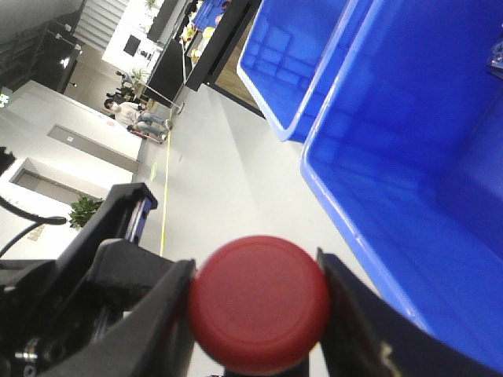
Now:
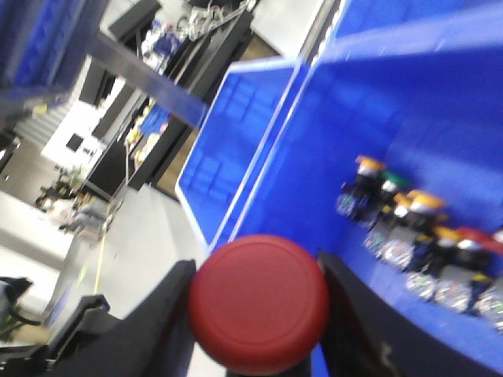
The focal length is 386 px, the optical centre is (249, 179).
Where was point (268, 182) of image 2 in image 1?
[380, 26]
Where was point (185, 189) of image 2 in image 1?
[249, 72]
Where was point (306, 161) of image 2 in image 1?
out of view
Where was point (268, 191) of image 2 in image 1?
[379, 41]
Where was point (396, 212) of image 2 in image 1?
out of view
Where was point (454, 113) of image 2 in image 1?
out of view
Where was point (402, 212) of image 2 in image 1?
out of view
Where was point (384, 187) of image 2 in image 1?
out of view
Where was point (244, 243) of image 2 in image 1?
moved
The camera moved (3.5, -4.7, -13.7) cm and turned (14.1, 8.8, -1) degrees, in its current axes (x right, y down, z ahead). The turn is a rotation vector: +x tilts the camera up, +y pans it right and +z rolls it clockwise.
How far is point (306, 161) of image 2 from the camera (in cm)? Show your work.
Same point in image 1: out of view, so can't triangulate
Estimated depth ≈ 52.2 cm
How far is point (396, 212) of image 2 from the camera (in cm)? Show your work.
Same point in image 1: out of view, so can't triangulate
Estimated depth ≈ 45.9 cm
